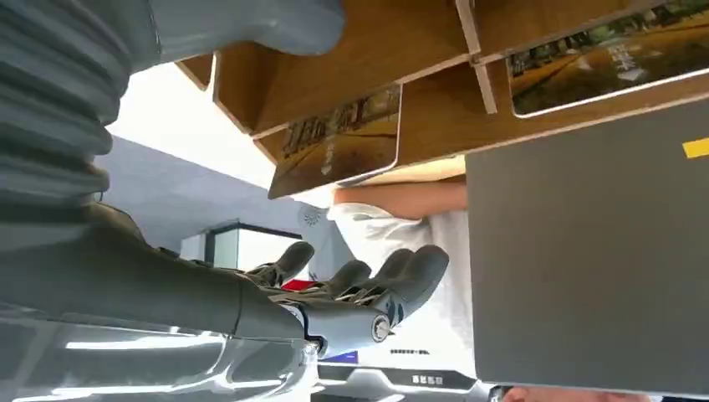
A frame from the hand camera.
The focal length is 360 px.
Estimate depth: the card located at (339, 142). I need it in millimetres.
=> Approximately 135 millimetres
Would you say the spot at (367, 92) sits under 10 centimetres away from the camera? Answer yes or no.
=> No
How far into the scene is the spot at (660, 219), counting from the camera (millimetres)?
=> Approximately 225 millimetres
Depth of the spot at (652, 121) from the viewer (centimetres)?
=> Approximately 25.2 centimetres
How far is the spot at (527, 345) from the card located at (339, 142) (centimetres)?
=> Approximately 19.1 centimetres
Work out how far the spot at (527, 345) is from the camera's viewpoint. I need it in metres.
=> Approximately 0.233 metres
